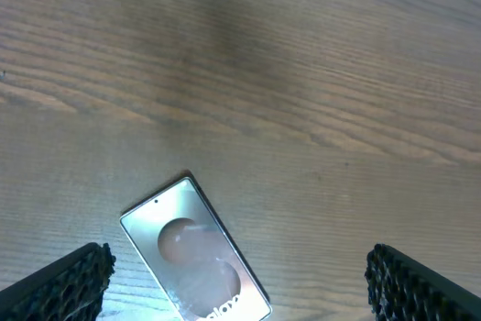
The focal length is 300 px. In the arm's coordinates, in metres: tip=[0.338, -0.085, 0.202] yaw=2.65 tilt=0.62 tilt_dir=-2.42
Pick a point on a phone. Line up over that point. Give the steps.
Phone: at (174, 228)
Going straight down, the gripper lands at: (189, 214)
Gap right in the picture ≈ -0.014 m
Gap up in the picture ≈ -0.014 m
Picture right, in the arm's axes = (cos(yaw), sin(yaw)) = (cos(2.65), sin(2.65)) = (-0.882, 0.472)
Picture up, in the arm's axes = (-sin(yaw), cos(yaw)) = (-0.472, -0.882)
Move = gap right · picture right + gap up · picture up = -0.014 · (-0.882, 0.472) + (-0.014) · (-0.472, -0.882) = (0.019, 0.006) m
Target = tip + move = (0.338, -0.085) + (0.019, 0.006) = (0.357, -0.079) m
Length of the move = √(0.019² + 0.006²) = 0.01992 m
Already lined up (within 0.02 m)? 0.01992 < 0.02, so yes
